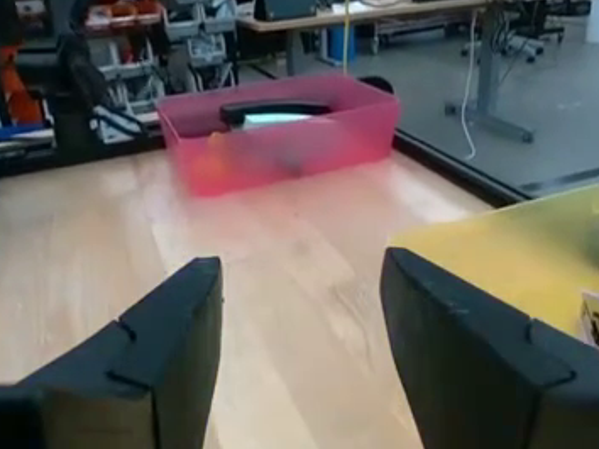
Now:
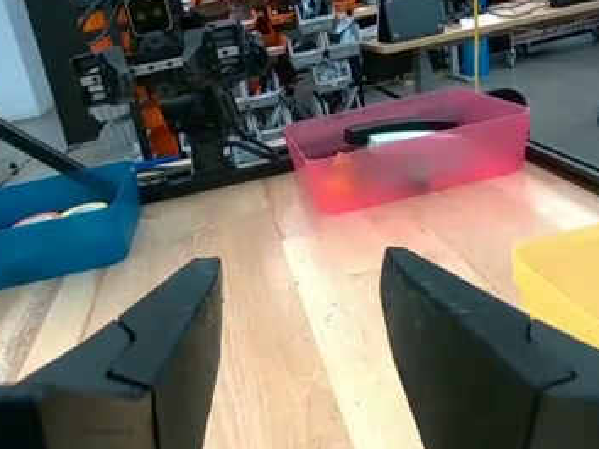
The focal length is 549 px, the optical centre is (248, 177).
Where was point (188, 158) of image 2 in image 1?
[51, 129]
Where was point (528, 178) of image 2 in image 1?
[395, 166]
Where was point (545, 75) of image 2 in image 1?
[403, 65]
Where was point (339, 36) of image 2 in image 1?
[215, 9]
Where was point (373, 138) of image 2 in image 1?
[249, 118]
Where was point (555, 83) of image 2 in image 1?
[411, 73]
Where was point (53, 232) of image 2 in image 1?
out of view
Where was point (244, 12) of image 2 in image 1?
out of view
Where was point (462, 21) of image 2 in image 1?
[334, 6]
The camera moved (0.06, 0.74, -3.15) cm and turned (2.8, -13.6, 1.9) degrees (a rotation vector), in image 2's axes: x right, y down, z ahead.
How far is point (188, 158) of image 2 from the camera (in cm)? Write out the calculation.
Match in image 1: (51, 129)
Lens distortion: small
With the camera's turn undone = (51, 129) rotated by (-2.8, 13.6, -1.9) degrees = (188, 162)
Shift in y = 162 - 158 = 4 px, too small to triangulate
Depth by eye ≈ 80.8 cm
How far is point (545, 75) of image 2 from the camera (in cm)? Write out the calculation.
Match in image 1: (403, 65)
Lens distortion: small
With the camera's turn undone = (403, 65) rotated by (-2.8, 13.6, -1.9) degrees = (551, 75)
Shift in x = 551 - 545 = 6 px, too small to triangulate
Depth by eye ≈ 422.8 cm
